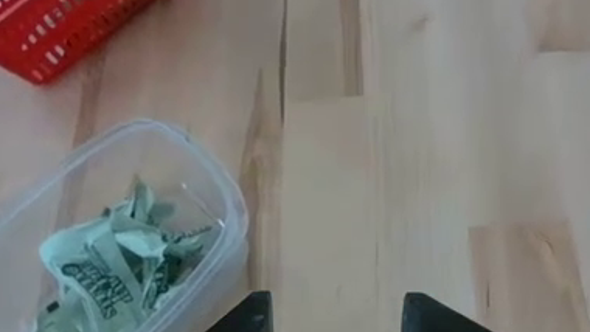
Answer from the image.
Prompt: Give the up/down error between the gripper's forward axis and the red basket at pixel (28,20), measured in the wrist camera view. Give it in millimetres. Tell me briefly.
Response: 69 millimeters up in the wrist view.

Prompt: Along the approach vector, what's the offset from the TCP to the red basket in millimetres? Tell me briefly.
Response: Close to 212 millimeters.

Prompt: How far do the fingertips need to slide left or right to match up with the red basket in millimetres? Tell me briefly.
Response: Roughly 163 millimeters left.

